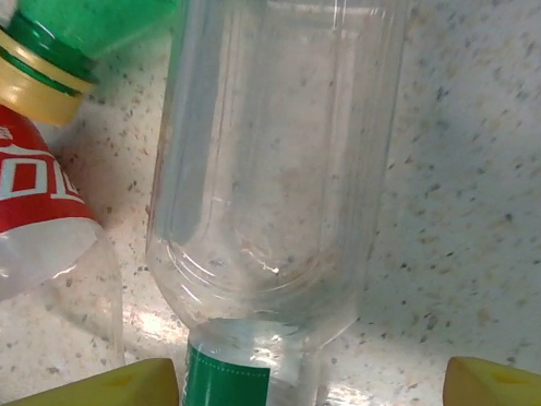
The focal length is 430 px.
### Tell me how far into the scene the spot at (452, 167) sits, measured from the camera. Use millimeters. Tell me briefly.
The spot at (452, 167) lies at roughly 140 mm from the camera.

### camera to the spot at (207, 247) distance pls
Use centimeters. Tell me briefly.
Along the camera's viewing axis, the spot at (207, 247) is 16.2 cm out.

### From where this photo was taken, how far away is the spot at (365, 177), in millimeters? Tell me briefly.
Looking through the camera, the spot at (365, 177) is about 148 mm away.

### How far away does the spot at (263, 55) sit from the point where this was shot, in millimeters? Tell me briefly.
Measured from the camera, the spot at (263, 55) is 158 mm away.

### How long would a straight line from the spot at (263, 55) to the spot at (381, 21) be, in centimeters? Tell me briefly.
Going straight from the spot at (263, 55) to the spot at (381, 21) covers 4.3 cm.

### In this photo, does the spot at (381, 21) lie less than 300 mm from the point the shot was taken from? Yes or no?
Yes.

